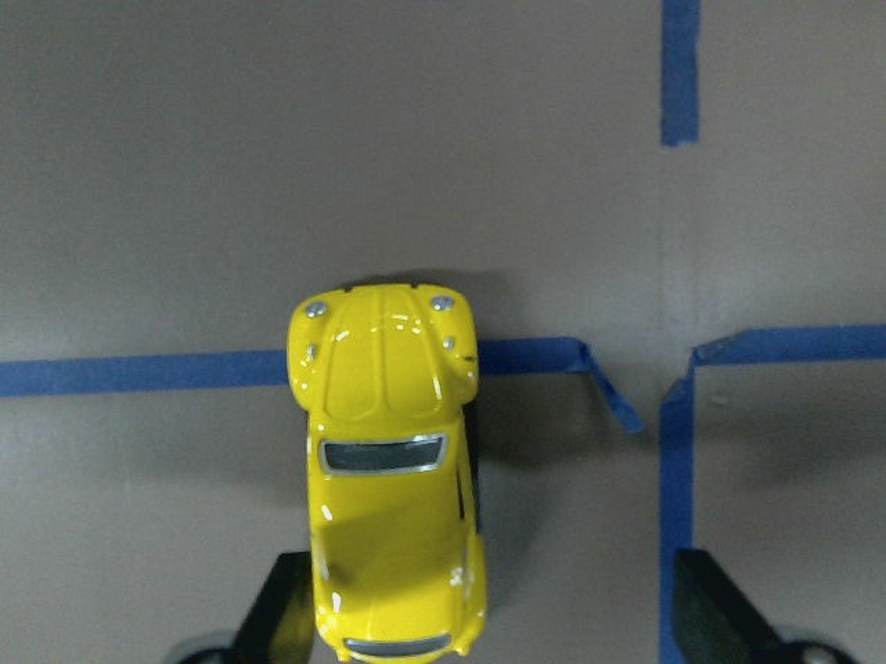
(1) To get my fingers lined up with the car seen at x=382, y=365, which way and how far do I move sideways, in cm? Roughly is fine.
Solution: 3 centimetres left
